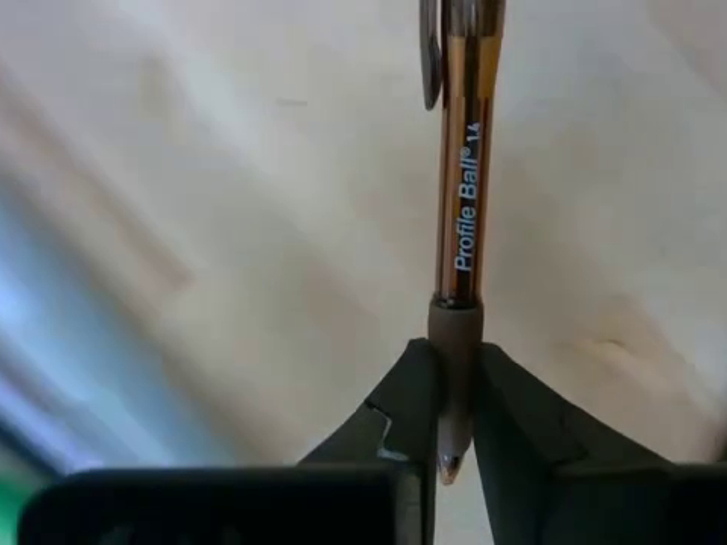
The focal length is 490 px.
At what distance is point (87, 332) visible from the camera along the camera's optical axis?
159 mm

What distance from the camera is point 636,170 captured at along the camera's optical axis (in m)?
0.115

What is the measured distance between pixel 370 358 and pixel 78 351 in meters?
0.094

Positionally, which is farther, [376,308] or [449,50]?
[376,308]

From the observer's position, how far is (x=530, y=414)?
0.227 feet

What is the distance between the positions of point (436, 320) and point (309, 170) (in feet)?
0.196

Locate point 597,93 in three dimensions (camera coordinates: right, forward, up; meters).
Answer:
(0.057, 0.114, 0.043)

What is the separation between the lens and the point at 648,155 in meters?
0.113

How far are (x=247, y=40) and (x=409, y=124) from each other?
0.160ft

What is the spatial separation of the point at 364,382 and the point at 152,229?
3.02 inches

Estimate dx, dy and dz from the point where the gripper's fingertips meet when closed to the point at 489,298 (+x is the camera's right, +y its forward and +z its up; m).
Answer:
(0.014, 0.022, 0.013)

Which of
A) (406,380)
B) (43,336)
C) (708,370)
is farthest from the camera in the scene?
(43,336)

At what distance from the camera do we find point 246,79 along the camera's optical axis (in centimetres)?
13.4

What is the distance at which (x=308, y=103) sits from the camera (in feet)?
0.432

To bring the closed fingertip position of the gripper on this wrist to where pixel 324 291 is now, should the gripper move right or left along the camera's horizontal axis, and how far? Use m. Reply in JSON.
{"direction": "left", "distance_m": 0.031}

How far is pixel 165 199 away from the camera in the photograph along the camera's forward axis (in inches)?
5.79

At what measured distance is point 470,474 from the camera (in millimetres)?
141

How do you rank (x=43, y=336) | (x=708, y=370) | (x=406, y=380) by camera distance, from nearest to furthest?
1. (x=406, y=380)
2. (x=708, y=370)
3. (x=43, y=336)

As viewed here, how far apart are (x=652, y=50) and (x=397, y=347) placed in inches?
3.86

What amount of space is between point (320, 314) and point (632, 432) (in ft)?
0.304

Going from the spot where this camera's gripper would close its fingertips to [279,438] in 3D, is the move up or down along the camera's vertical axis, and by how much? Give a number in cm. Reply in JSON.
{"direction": "down", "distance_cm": 3.1}

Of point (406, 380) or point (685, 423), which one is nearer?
point (406, 380)

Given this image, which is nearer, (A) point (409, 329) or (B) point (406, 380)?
(B) point (406, 380)

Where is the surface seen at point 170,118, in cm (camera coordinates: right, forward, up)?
(-5.3, 14.2, 4.3)

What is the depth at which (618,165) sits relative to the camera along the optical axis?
115 millimetres

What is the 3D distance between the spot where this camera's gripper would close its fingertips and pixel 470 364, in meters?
0.014

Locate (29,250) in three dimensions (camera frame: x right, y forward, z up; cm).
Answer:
(-10.2, 15.9, 0.7)
